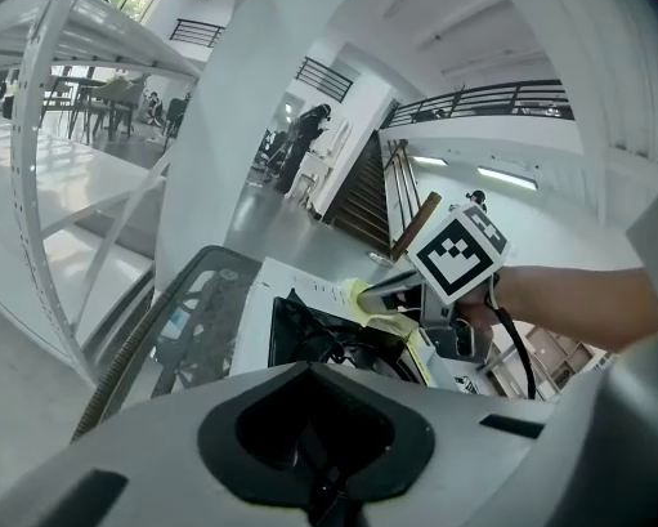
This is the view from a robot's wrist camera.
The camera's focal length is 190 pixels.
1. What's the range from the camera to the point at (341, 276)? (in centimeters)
182.2 cm
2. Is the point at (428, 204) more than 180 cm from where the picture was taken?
yes
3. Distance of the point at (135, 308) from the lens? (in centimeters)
59.8 cm
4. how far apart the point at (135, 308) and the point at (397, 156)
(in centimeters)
517.0 cm
